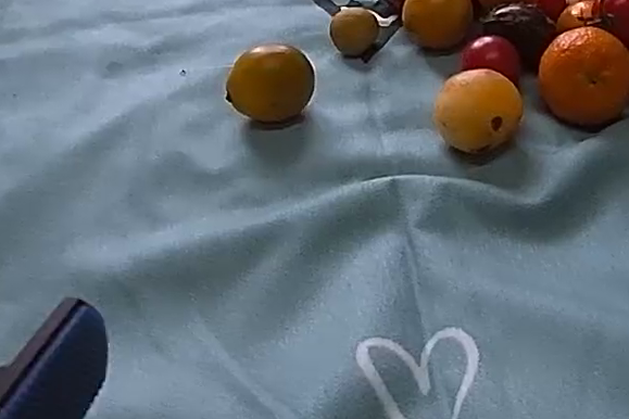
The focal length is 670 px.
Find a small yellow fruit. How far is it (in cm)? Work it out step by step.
Location: (480, 111)
Edges: (433, 111), (523, 111)
Size in pixels = 523 - 433 = 90 px
True size ≈ 3.9 cm
Depth = focal length · true size / size in pixels = 670 · 3.9 / 90 = 29.0 cm
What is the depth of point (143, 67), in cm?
35.2
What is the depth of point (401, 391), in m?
0.194
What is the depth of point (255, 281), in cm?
24.0
